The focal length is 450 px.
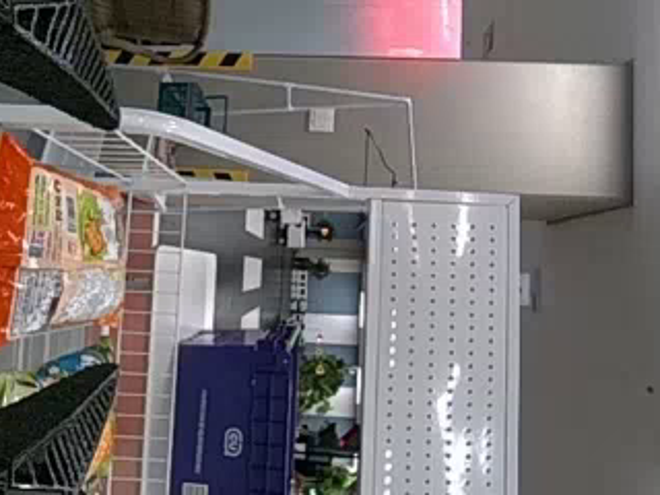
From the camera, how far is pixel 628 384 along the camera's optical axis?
2185 millimetres

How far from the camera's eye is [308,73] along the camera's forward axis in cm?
233.1

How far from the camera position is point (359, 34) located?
2414mm

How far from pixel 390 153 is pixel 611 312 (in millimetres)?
1375

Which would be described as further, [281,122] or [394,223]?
[281,122]

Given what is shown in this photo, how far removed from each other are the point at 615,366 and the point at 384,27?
2094mm

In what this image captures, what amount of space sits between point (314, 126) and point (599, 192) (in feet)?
4.675

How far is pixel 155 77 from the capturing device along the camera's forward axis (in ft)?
7.298

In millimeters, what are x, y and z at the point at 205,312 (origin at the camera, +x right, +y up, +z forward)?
(-411, -213, 1442)

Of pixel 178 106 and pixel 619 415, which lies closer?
pixel 178 106

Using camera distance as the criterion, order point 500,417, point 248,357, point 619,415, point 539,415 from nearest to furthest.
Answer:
point 500,417
point 248,357
point 619,415
point 539,415

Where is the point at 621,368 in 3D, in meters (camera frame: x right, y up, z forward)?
(1.399, -0.581, 2.236)

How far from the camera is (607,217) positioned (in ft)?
7.998

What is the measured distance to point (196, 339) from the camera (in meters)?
1.288

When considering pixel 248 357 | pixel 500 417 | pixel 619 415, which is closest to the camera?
pixel 500 417

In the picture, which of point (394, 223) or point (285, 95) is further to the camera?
point (285, 95)

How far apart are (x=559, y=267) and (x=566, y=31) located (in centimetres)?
155.8

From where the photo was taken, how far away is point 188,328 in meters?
1.295

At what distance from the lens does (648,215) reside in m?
2.139

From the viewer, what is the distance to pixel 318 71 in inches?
91.75

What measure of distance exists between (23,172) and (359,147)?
202.0cm

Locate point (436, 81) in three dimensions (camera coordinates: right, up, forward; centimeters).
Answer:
(54.0, 85.4, 232.6)

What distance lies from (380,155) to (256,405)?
143.8 cm
